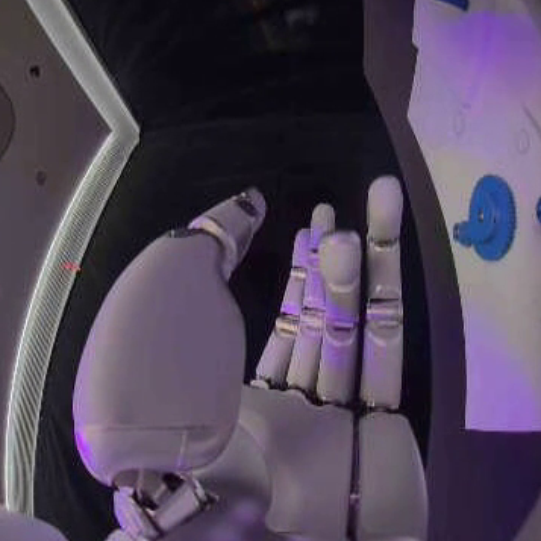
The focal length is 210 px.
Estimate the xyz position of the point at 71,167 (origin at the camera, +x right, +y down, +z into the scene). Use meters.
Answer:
(-1.140, -0.493, 0.772)

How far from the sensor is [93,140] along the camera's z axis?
86.5cm

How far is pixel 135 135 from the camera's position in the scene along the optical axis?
108.1 cm

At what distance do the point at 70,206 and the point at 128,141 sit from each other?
0.52m

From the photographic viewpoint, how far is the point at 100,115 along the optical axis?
0.89m

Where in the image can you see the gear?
(488, 215)

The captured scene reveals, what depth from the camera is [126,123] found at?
1025 millimetres

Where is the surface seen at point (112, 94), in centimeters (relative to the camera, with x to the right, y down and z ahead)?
(-103.1, -96.9, 91.7)

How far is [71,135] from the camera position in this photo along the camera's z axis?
0.76 m

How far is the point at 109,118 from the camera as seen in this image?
930 mm

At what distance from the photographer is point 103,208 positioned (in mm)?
907

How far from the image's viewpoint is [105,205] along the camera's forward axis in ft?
3.00
